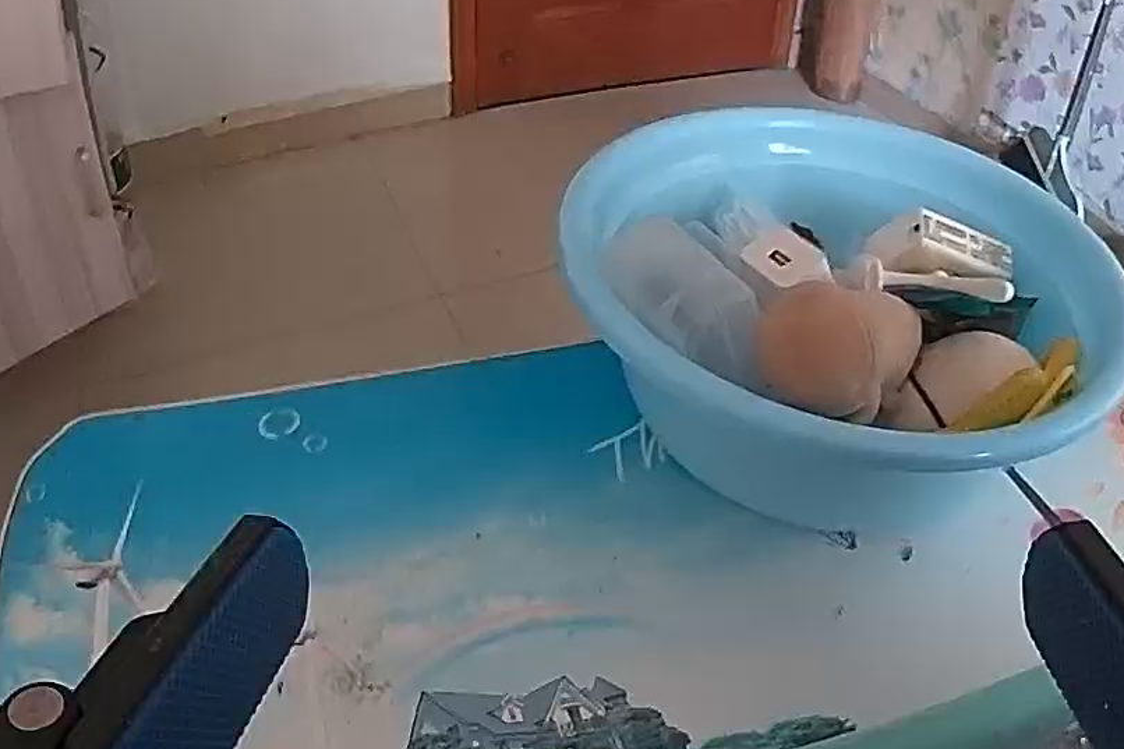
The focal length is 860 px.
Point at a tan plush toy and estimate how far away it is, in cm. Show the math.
Location: (831, 346)
Opposite edges: (824, 415), (848, 289)
Size in pixels = √((848 − 824)² + (415 − 289)²) = 128 px
True size ≈ 4.2 cm
Distance = focal length × true size / size in pixels = 860 × 4.2 / 128 = 28.2 cm
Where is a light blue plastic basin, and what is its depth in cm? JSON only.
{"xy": [831, 170], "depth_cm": 45.5}
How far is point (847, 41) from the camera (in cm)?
197.5
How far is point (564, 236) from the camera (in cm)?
33.4
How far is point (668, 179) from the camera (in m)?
0.417
